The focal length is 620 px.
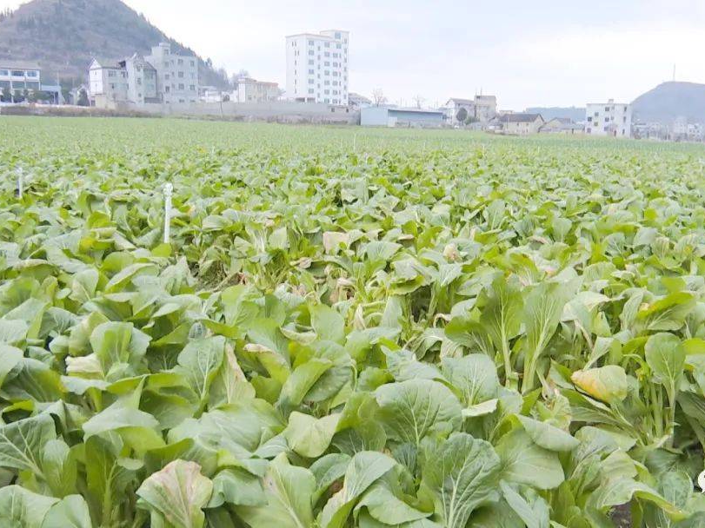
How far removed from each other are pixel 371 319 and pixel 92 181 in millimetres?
4921

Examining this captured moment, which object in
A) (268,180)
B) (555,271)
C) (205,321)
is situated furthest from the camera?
(268,180)

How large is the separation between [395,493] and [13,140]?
66.2ft

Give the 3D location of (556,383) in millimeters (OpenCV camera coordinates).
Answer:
(748, 438, 2244)

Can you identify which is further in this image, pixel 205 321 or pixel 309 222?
pixel 309 222

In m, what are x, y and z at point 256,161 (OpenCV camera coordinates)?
(-1.64, -1.78, 10.94)

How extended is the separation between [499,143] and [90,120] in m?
31.5

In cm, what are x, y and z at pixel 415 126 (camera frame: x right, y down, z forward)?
(703, -1540, 6950)

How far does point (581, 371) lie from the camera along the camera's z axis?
2053mm

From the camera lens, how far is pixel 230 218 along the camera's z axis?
5036 millimetres

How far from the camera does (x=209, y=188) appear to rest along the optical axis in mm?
6824

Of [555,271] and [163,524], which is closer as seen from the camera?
[163,524]

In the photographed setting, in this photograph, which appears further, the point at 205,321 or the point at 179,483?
the point at 205,321

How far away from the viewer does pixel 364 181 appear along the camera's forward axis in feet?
22.5

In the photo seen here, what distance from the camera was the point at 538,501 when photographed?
1.33 meters

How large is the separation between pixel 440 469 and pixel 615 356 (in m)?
1.17

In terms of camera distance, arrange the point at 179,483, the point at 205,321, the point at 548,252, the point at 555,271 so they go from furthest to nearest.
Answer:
1. the point at 548,252
2. the point at 555,271
3. the point at 205,321
4. the point at 179,483

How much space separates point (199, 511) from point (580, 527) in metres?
0.83

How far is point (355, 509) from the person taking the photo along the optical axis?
127 centimetres

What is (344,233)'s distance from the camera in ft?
15.6

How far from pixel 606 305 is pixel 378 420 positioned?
1.67m

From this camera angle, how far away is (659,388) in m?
2.08

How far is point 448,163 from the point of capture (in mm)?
11501
